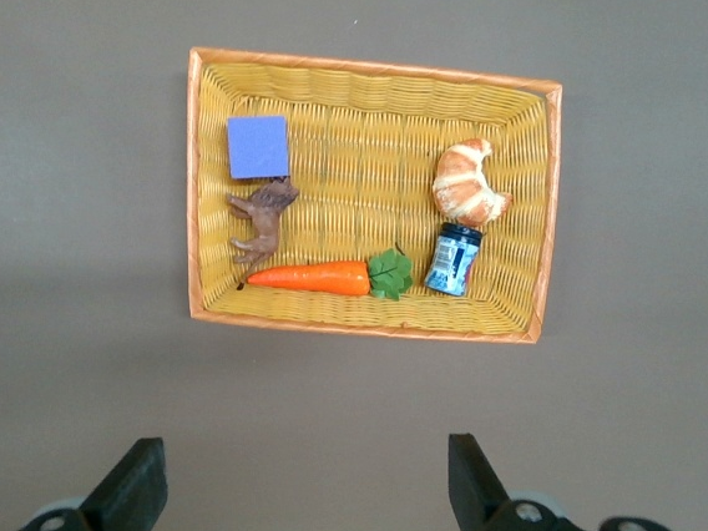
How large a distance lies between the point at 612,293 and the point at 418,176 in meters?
0.288

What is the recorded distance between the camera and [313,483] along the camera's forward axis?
612 mm

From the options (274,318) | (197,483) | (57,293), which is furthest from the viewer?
(197,483)

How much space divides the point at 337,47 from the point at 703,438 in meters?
0.683

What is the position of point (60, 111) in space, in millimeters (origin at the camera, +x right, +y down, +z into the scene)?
(-337, -177, 541)

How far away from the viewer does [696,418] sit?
63.8 centimetres

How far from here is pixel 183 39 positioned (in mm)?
542

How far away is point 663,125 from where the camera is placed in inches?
23.20

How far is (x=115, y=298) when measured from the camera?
22.43 inches

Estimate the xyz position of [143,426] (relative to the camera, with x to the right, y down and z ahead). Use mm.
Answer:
(-262, 201, 589)

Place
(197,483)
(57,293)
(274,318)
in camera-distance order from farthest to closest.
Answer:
(197,483) > (57,293) > (274,318)

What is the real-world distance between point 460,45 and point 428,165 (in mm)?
143

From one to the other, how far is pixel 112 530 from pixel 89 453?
57.4 centimetres

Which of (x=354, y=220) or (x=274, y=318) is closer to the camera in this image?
(x=274, y=318)

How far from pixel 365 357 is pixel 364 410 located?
70mm

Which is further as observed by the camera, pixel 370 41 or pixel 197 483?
pixel 197 483

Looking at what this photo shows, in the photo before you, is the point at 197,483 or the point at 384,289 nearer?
the point at 384,289

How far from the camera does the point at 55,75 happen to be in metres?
0.536

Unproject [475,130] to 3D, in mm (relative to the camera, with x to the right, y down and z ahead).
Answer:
(142, -159, 569)

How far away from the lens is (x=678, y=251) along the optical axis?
0.609 meters

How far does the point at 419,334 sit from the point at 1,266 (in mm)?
496

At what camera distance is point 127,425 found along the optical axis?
588mm

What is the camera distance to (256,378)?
592 millimetres
